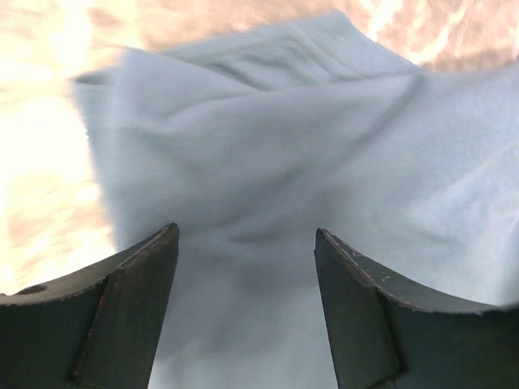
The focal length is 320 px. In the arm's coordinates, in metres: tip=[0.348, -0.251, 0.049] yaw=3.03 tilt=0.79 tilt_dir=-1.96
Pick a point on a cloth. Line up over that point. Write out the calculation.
Cloth: at (256, 138)
Where the gripper would land: (234, 222)
Gap right in the image ≈ 0.011 m
Gap up in the image ≈ 0.046 m
Image right, in the arm's axes = (cos(yaw), sin(yaw)) = (cos(3.03), sin(3.03)) = (-0.994, 0.111)
Image up, in the arm's axes = (-sin(yaw), cos(yaw)) = (-0.111, -0.994)
Move = gap right · image right + gap up · image up = 0.011 · (-0.994, 0.111) + 0.046 · (-0.111, -0.994) = (-0.016, -0.045) m
Goal = tip + move = (0.348, -0.251) + (-0.016, -0.045) = (0.332, -0.296) m
Distance to move = √((-0.016)² + (-0.045)²) = 0.048 m
Lined up already (within 0.02 m)? 0.048 ≥ 0.02, so no
